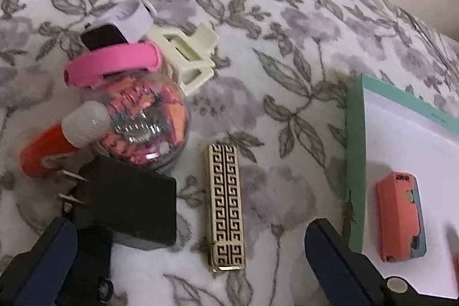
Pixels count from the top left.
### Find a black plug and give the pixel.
(130, 207)

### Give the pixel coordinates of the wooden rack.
not in this picture

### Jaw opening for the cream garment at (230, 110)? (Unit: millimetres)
not in frame

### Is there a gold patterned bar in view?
yep

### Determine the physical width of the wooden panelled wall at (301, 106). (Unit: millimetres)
not visible

